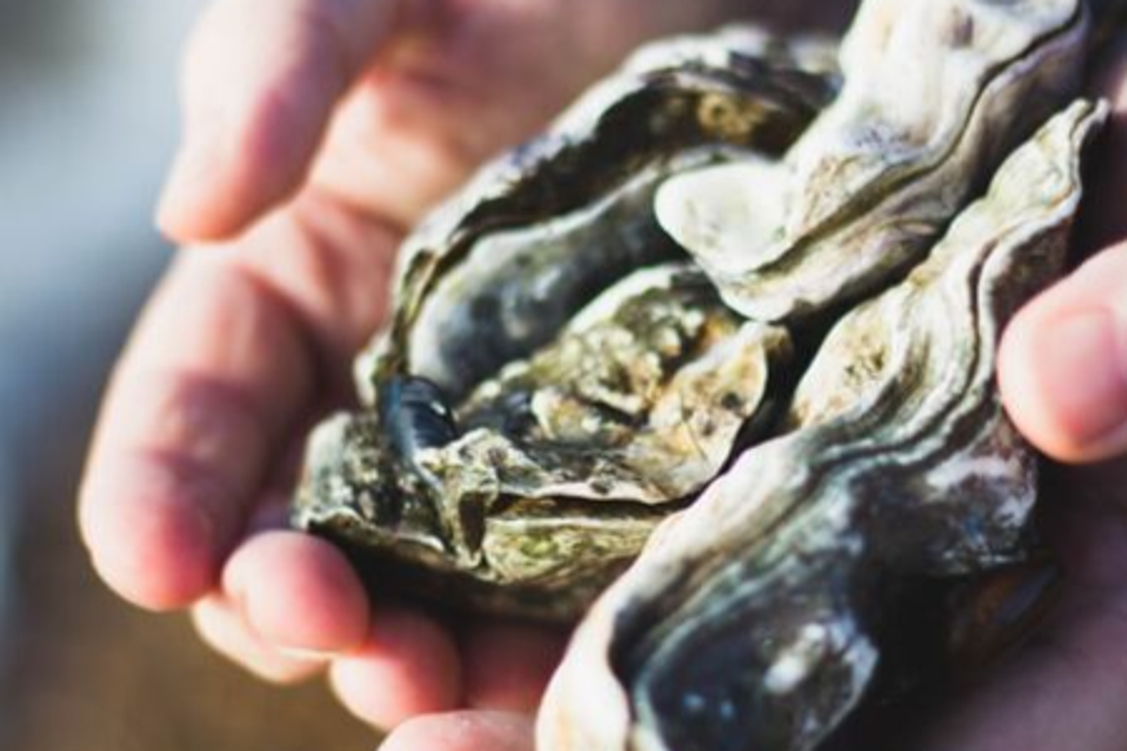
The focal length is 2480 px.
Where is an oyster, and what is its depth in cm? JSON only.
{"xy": [564, 346], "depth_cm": 34.7}
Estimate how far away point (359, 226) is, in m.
0.445
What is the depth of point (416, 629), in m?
0.348
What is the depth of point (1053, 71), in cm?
33.9
